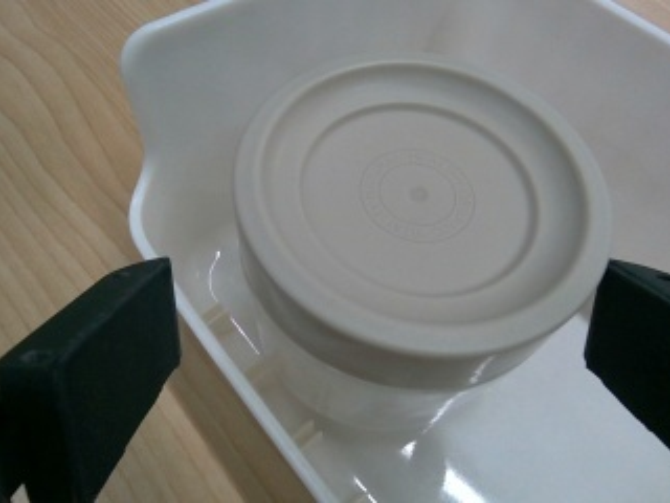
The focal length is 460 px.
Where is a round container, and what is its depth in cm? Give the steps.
Position in the image: (419, 191)
Edges: (239, 223), (610, 223)
Size in the image = 610 - 239 = 371 px
Actual size ~ 7.3 cm
Distance from the camera = focal length * actual size / size in the image = 460 * 7.3 / 371 = 9.1 cm
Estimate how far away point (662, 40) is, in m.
0.126
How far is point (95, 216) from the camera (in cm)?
18.8
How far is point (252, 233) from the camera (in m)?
0.084
